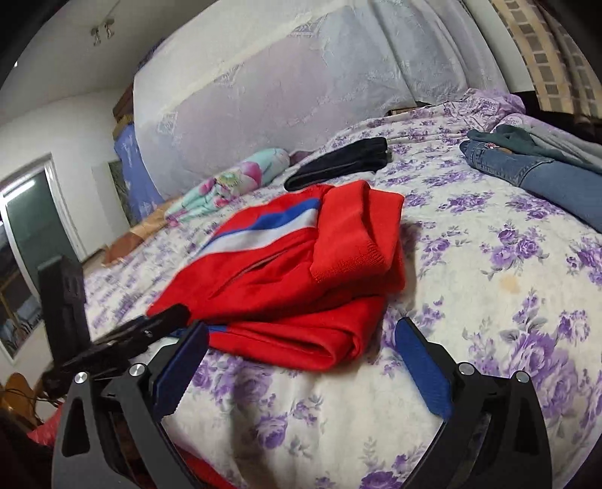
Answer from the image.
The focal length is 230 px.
1. Compute the depth of the spot at pixel (147, 278) in camera coordinates. A rough figure will do.
Approximately 35cm
2. Report the depth value at the spot at pixel (320, 454). A rough figure will do.
Approximately 7cm
3. Tell me the distance from the viewpoint to the spot at pixel (164, 212). A rough figure will do.
Approximately 94cm
4. For the spot at pixel (376, 353) and the spot at pixel (447, 184), whose distance to the camera is larger?
The spot at pixel (447, 184)
